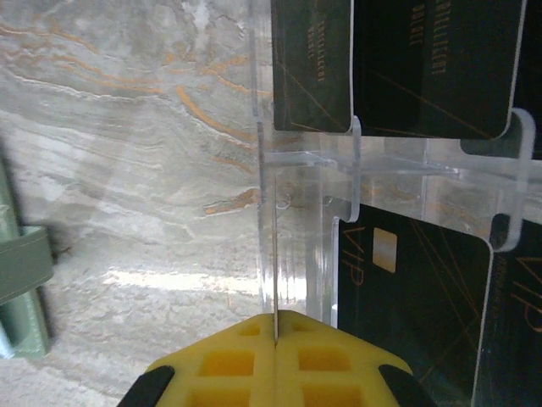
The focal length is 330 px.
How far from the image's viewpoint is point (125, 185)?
0.138m

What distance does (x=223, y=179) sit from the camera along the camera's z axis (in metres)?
0.135

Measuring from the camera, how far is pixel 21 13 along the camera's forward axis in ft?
0.406

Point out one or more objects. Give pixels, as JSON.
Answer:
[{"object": "clear acrylic rack", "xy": [339, 170]}]

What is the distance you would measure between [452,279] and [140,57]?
128mm

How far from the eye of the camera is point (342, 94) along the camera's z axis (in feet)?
0.269

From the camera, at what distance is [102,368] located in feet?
0.526

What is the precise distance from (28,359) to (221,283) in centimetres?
10.6

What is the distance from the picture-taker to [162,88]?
0.420 ft

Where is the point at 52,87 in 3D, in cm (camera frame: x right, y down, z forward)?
(-8.7, -4.6, 13.0)

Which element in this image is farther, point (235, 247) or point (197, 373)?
point (235, 247)

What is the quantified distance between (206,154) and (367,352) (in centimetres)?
9.5

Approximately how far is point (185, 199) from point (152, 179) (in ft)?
0.051

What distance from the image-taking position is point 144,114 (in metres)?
0.131

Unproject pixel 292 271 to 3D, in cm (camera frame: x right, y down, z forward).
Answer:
(0.9, 2.9, 14.3)

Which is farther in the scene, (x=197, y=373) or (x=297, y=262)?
(x=297, y=262)

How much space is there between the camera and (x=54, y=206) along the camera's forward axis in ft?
0.464
